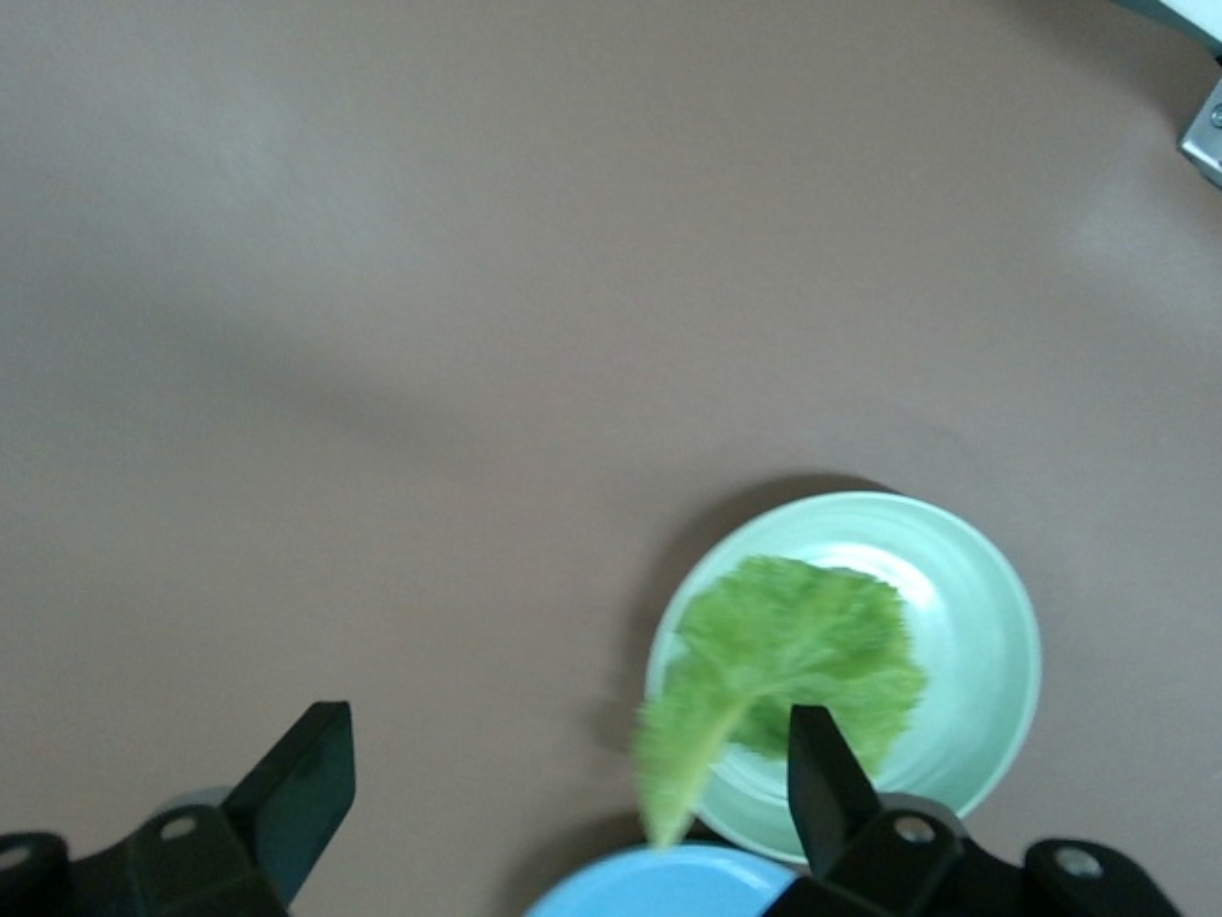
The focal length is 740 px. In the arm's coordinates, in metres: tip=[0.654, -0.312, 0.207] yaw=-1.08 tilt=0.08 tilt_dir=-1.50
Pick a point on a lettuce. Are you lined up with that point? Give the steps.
Lettuce: at (791, 660)
Spot straight below the gripper: (565, 538)
Error right in the image ~ 0.112 m
Error up in the image ~ -0.061 m
Image right, in the arm's axes = (cos(yaw), sin(yaw)) = (cos(-1.08), sin(-1.08)) = (0.471, -0.882)
Image up, in the arm's axes = (-sin(yaw), cos(yaw)) = (0.882, 0.471)
Move = error right * image right + error up * image up = 0.112 * (0.471, -0.882) + (-0.061) * (0.882, 0.471) = (-0.001, -0.128) m
Goal = tip + move = (0.654, -0.312) + (-0.001, -0.128) = (0.653, -0.440) m
Distance to move = sqrt((-0.001)**2 + (-0.128)**2) = 0.128 m
Lined up (within 0.02 m)? 0.128 >= 0.02, so no
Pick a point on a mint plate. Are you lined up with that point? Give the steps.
Mint plate: at (976, 629)
Spot straight below the gripper: (565, 538)
Error right in the image ~ 0.209 m
Error up in the image ~ -0.050 m
Image right, in the arm's axes = (cos(yaw), sin(yaw)) = (cos(-1.08), sin(-1.08)) = (0.471, -0.882)
Image up, in the arm's axes = (-sin(yaw), cos(yaw)) = (0.882, 0.471)
Move = error right * image right + error up * image up = 0.209 * (0.471, -0.882) + (-0.050) * (0.882, 0.471) = (0.054, -0.208) m
Goal = tip + move = (0.654, -0.312) + (0.054, -0.208) = (0.708, -0.520) m
Distance to move = sqrt(0.054**2 + (-0.208)**2) = 0.215 m
Lined up (within 0.02 m)? 0.215 >= 0.02, so no
